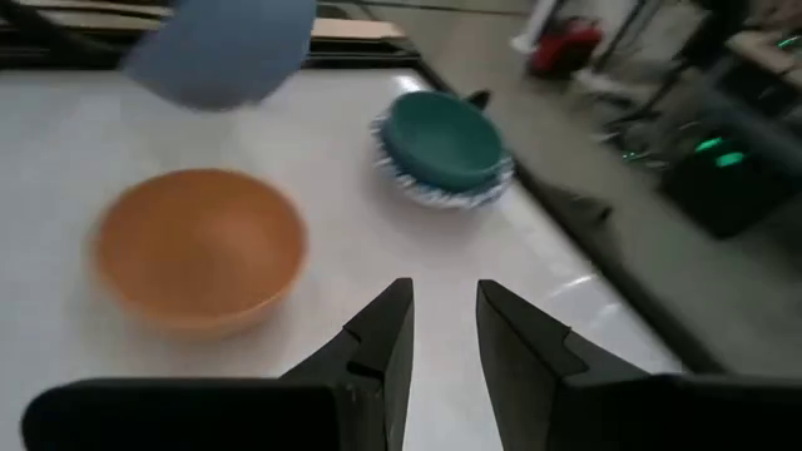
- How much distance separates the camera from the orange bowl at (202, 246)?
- 369 mm
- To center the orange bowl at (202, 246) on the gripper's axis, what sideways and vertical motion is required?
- left: 198 mm, then down: 91 mm
